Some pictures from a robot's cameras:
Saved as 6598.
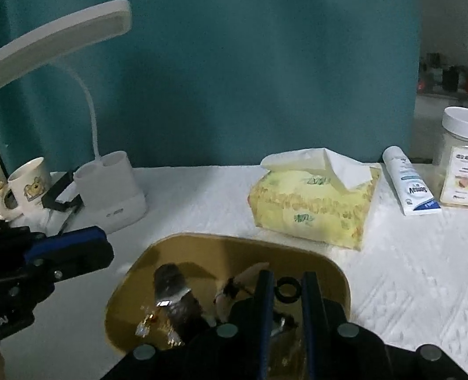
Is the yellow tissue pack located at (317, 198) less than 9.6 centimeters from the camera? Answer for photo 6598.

No.

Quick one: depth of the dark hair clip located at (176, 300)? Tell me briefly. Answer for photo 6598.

15.7 centimeters, roughly.

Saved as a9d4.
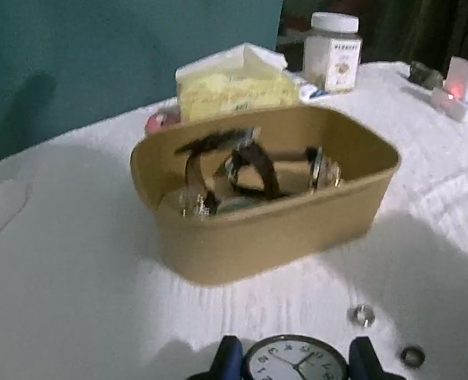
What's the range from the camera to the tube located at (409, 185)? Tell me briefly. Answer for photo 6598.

Close to 27.6 centimeters.

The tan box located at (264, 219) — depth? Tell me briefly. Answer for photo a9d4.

About 17.1 centimeters from the camera.

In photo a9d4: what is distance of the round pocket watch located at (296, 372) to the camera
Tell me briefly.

Depth: 9.9 centimeters.

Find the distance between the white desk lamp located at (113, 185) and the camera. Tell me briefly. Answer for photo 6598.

Around 36.7 centimeters.

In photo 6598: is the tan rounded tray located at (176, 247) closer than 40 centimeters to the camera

Yes.

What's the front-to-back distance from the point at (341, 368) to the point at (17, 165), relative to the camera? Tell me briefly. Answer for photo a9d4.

Approximately 25.2 centimeters.

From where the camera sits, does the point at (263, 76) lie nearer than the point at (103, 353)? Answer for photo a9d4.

No.

